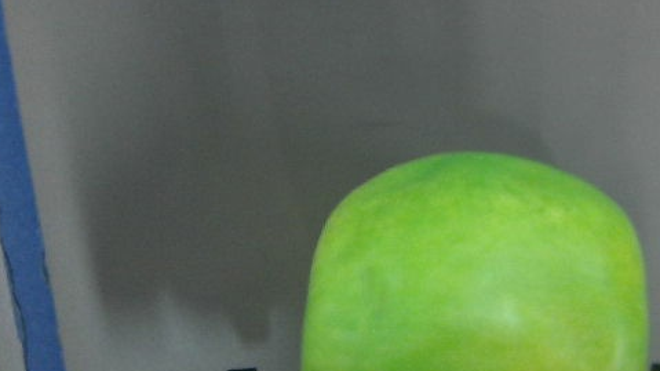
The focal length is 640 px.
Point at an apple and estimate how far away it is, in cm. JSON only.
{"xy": [474, 328], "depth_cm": 13.4}
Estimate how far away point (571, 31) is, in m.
0.191
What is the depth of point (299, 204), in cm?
18.3
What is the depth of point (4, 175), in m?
0.168
